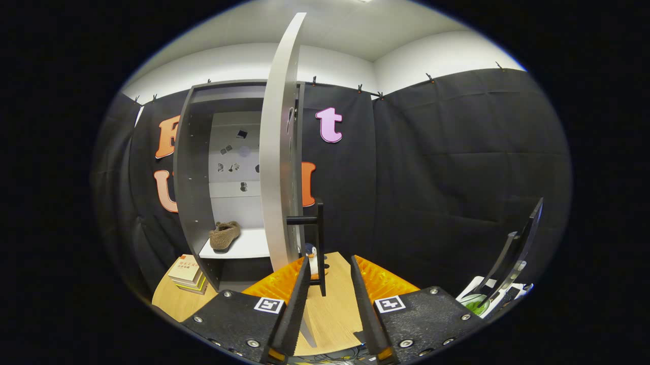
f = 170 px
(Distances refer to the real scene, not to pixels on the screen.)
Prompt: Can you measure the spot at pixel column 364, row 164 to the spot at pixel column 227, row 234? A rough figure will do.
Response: They're about 35 in apart.

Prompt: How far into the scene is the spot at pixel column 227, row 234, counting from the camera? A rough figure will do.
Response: The depth is 18 in.

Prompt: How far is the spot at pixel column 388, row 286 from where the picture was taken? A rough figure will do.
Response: It's about 3 in away.

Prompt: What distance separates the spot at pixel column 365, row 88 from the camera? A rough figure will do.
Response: It's about 42 in away.

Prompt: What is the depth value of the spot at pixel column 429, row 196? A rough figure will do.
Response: I'd say 30 in.

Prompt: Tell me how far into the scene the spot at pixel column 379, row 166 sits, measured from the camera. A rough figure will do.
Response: Roughly 43 in.

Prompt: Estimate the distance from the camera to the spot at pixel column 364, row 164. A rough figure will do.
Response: It's about 41 in away.

